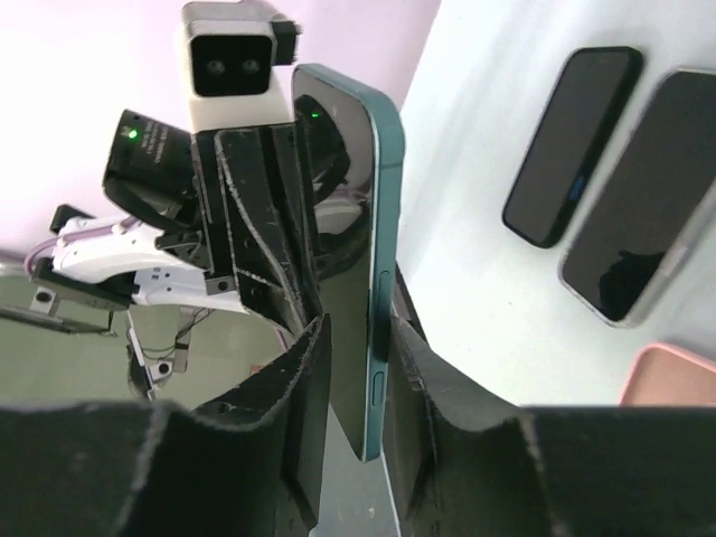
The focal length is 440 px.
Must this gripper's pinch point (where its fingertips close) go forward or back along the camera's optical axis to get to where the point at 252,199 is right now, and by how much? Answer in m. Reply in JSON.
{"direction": "forward", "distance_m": 0.074}

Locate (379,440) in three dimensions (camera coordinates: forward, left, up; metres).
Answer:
(0.170, -0.007, -0.066)

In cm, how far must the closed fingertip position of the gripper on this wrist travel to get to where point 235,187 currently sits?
11.4

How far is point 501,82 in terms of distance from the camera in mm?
465

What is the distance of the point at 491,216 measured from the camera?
43.6 centimetres

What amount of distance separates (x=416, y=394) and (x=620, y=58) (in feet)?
1.057

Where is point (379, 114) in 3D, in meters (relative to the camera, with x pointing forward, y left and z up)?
(0.109, -0.004, 0.039)

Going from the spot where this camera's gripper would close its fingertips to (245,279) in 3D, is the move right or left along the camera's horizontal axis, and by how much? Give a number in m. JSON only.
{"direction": "left", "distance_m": 0.065}

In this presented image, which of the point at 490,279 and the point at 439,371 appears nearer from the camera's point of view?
the point at 439,371

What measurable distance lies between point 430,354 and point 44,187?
935mm

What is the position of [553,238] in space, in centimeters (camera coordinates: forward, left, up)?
(33.6, -14.7, 2.5)

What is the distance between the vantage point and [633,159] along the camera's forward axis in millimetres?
276

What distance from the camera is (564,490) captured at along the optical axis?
30 mm

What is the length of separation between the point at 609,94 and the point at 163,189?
31.5cm

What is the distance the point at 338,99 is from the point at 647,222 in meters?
0.221

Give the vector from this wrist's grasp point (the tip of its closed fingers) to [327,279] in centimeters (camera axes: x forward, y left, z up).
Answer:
(2.3, 1.3, 1.4)

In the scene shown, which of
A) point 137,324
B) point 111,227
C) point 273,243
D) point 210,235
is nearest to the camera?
point 273,243

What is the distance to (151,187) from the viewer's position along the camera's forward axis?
29.4 centimetres

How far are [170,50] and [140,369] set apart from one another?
580mm

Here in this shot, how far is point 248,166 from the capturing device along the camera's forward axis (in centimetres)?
22.6

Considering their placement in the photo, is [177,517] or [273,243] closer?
[177,517]

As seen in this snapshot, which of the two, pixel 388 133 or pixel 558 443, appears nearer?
pixel 558 443

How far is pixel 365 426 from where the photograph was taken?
16.4 centimetres

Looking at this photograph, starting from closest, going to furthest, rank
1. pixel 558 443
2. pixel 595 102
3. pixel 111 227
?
pixel 558 443
pixel 595 102
pixel 111 227

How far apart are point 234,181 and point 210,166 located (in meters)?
0.023

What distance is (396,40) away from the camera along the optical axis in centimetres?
73.2

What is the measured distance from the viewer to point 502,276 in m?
0.401
